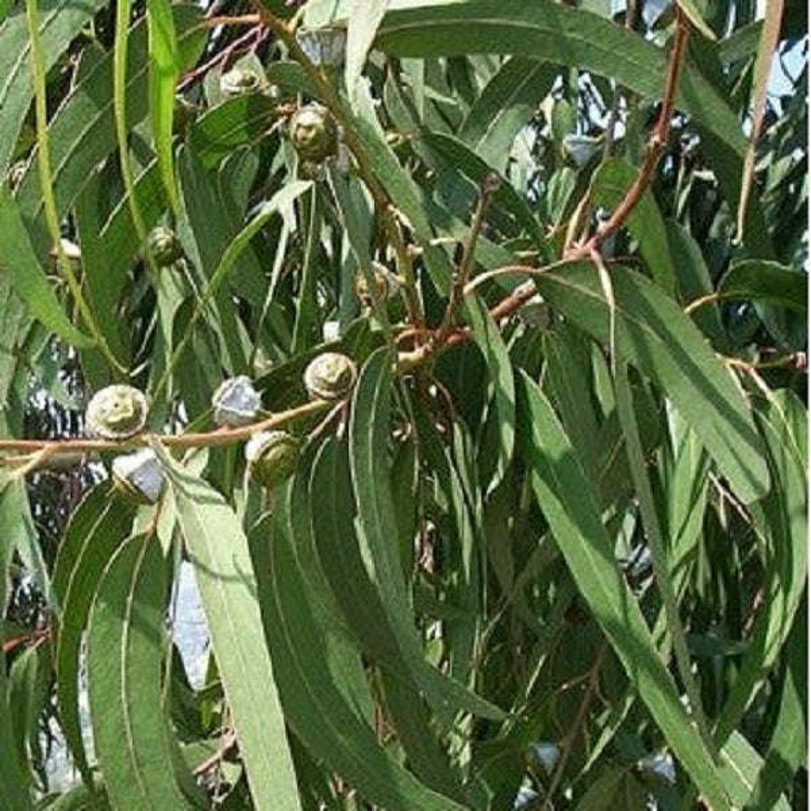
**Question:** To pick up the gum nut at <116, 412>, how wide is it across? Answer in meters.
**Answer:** 0.022

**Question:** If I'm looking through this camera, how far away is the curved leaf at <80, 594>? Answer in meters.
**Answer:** 1.126

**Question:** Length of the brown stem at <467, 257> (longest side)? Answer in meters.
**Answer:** 0.066

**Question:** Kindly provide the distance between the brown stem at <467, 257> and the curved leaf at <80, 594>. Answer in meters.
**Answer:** 0.195

